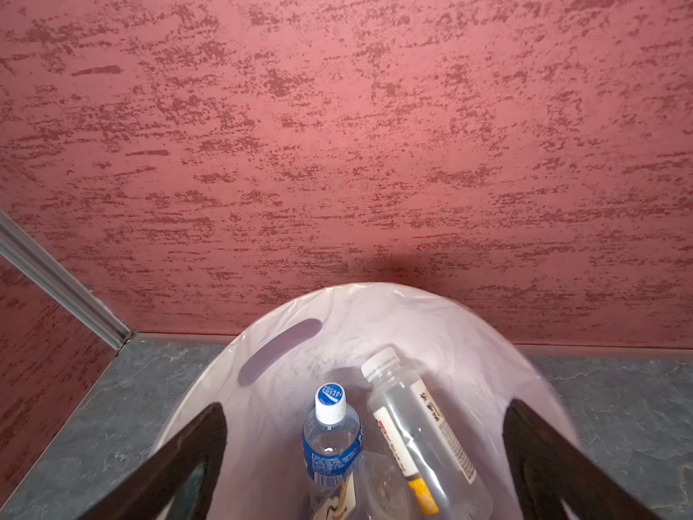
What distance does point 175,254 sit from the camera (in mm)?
509

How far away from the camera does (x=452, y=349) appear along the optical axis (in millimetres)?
259

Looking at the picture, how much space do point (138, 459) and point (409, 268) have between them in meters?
0.528

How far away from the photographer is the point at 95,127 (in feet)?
1.212

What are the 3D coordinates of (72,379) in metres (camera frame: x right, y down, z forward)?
(-0.569, 0.233, 0.644)

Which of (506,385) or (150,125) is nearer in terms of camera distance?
(506,385)

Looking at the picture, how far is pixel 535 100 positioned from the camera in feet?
0.873

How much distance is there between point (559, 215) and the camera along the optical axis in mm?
341

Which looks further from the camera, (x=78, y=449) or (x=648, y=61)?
(x=78, y=449)

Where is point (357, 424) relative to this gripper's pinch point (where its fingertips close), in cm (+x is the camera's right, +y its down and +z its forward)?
(0.8, 11.5, 21.9)

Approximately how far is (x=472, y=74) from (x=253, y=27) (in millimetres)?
206

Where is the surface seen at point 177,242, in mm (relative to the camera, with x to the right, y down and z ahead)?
(-273, -27, 488)

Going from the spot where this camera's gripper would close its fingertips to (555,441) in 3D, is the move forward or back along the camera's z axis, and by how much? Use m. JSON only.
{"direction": "back", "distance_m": 0.025}

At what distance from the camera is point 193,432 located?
84 millimetres

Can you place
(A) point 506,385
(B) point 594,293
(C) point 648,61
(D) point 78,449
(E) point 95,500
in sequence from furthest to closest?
(D) point 78,449 → (E) point 95,500 → (B) point 594,293 → (C) point 648,61 → (A) point 506,385

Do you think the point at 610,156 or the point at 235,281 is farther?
the point at 235,281

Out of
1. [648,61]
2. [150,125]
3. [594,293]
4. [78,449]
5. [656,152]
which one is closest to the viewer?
[648,61]

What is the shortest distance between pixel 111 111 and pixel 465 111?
1.310 ft

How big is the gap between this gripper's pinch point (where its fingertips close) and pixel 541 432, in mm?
52

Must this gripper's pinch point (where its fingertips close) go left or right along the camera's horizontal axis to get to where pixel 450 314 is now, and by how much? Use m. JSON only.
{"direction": "right", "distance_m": 0.083}

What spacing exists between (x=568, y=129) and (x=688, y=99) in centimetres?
9.7

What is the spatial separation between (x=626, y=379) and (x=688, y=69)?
410mm

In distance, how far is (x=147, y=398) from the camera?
57.9 centimetres

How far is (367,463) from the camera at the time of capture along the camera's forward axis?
0.317 meters

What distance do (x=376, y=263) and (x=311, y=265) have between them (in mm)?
105

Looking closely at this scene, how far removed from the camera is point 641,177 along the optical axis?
298mm

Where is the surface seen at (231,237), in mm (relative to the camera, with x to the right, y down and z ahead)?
(-176, -33, 457)
